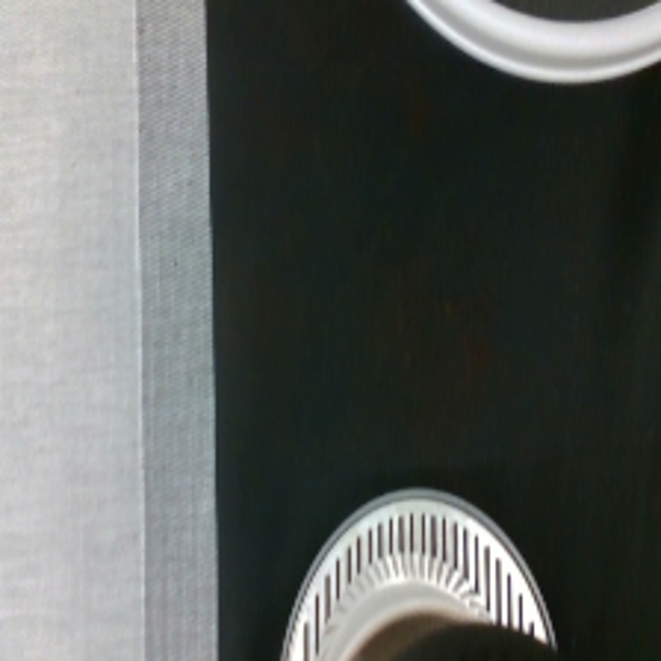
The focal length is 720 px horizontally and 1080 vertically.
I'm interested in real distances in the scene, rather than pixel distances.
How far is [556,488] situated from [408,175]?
14.7 cm

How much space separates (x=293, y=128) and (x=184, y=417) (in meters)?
0.130

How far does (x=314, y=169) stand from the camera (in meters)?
0.428

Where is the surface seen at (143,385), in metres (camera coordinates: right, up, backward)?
(-0.115, -0.021, -0.422)

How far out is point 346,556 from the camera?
1.278 feet

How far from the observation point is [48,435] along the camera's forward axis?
42.1 cm

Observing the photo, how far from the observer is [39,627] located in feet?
1.359

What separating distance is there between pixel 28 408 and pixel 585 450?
0.320 m

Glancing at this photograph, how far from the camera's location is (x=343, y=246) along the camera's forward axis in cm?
42.5

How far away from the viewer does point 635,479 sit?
413 millimetres

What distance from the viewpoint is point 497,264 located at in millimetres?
423

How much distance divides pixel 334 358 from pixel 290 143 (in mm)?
89

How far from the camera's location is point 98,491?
41.9cm

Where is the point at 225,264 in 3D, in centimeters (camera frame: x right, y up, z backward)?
(-6.8, 2.6, -42.5)

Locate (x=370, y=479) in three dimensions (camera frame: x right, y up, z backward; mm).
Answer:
(17, -57, -415)

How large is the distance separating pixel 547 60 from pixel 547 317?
96 millimetres

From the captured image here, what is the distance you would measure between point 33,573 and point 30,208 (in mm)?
141

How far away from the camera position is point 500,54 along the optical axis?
41.3 cm
